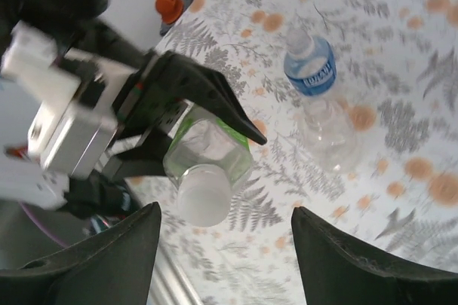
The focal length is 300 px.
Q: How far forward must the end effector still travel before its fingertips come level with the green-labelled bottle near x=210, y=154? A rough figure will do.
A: 6 cm
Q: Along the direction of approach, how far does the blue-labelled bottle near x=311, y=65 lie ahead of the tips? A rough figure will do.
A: 25 cm
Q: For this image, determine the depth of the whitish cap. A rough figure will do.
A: 17 cm
